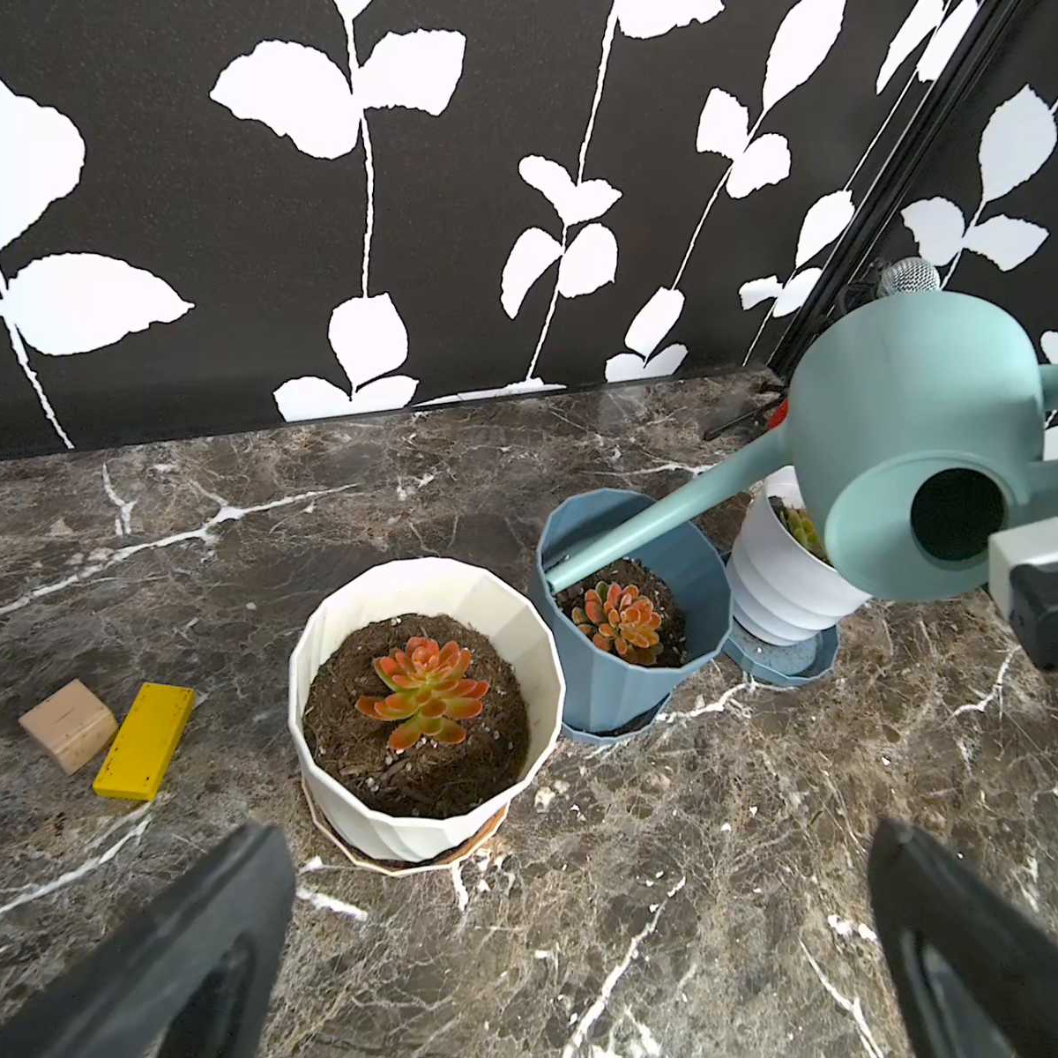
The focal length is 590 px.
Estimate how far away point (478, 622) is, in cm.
37.3
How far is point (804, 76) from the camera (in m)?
0.606
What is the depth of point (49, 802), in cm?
32.1
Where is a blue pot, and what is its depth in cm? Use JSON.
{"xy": [609, 687], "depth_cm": 36.5}
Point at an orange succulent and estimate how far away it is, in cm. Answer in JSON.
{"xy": [617, 617], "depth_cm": 39.6}
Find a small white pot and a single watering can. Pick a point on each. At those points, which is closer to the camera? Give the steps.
Small white pot: at (784, 587), depth ≈ 48.7 cm
Single watering can: at (912, 440), depth ≈ 27.9 cm
Comparison: 27.9 < 48.7
Closer: single watering can
